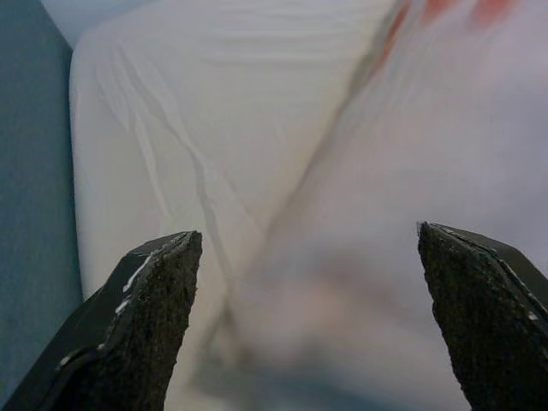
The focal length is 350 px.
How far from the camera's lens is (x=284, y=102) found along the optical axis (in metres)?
0.384

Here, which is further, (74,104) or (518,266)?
(74,104)

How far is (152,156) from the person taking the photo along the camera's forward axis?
37.8 cm

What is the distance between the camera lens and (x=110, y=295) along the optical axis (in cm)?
6.8

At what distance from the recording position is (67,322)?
0.064 m

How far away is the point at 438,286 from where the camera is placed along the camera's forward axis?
96 mm

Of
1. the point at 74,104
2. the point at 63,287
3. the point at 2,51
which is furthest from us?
the point at 74,104

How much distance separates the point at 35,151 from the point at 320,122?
28.5 centimetres

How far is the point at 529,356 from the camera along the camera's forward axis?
6.1 cm

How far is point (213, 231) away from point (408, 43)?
0.288 meters

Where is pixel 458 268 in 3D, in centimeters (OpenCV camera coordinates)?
(4.4, 1.4, 8.5)

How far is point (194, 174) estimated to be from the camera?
1.133 ft

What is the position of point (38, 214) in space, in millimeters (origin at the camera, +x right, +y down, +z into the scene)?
(-209, 5, 303)

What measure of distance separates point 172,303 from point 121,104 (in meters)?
0.447

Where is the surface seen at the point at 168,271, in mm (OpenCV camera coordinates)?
(-26, 15, 82)

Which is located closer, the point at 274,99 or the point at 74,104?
the point at 274,99

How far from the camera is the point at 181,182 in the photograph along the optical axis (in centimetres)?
34.1

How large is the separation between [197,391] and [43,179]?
260 millimetres

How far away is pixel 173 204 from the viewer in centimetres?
32.6

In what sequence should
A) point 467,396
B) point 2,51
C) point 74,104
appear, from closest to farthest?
point 467,396 → point 2,51 → point 74,104

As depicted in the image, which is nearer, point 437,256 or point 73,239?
point 437,256

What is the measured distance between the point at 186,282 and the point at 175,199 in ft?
0.805

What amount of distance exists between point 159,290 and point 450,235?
0.243 ft
